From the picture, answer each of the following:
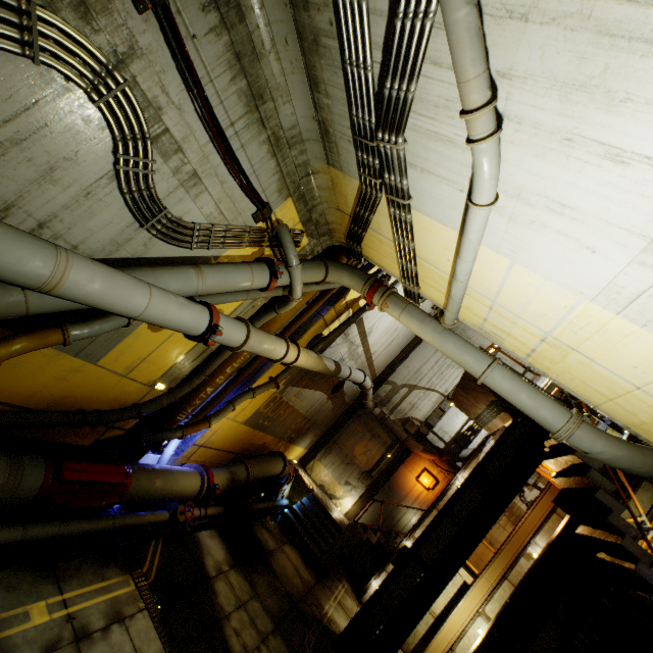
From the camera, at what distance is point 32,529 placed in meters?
4.32

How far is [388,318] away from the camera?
46.0 ft

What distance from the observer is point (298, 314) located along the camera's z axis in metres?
9.31

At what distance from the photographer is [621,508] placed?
277 inches

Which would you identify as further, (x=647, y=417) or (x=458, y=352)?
(x=458, y=352)

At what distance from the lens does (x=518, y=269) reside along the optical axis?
4273 mm

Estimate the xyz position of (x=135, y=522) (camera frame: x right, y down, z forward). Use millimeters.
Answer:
(-3497, 3591, 5969)

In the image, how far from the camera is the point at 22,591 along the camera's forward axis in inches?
157

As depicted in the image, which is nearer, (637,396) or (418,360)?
(637,396)

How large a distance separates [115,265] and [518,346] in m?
6.46

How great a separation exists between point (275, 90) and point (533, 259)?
4272 millimetres

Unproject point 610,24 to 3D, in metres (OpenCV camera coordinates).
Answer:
(1.85, -1.97, 2.13)

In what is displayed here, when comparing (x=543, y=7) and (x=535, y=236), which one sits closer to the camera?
(x=543, y=7)

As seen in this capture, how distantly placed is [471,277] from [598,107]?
278 cm

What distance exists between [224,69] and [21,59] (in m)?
2.09

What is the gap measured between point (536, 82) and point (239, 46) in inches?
140

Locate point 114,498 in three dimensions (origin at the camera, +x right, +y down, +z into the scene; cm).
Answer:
(-366, 297, 564)

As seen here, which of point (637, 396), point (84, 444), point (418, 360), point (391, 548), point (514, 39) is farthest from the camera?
point (418, 360)

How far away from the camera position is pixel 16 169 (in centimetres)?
340

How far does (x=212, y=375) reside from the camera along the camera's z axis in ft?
24.6

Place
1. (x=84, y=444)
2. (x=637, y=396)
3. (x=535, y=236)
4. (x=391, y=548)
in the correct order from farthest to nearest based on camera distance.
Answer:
(x=391, y=548) > (x=84, y=444) > (x=637, y=396) > (x=535, y=236)

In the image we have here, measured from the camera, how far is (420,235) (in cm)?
529

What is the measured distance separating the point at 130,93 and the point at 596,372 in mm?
6871
